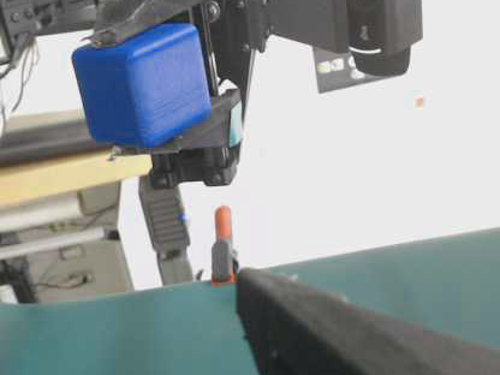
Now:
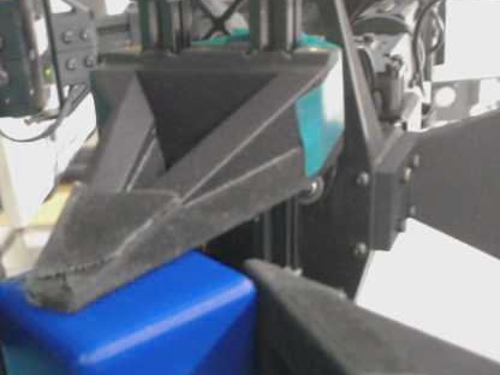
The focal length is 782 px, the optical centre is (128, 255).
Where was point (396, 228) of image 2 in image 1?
[264, 36]
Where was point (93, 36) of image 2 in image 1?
out of view
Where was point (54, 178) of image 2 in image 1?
out of view
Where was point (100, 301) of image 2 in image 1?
[125, 39]
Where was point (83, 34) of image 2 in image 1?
out of view
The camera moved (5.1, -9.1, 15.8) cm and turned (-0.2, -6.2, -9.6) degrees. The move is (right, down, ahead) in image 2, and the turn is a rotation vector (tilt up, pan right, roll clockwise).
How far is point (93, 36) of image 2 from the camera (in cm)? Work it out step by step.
In image 1: out of view, so can't triangulate
Estimated depth ~ 54.4 cm
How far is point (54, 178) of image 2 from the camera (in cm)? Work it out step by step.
In image 1: out of view, so can't triangulate
Estimated depth ~ 101.3 cm
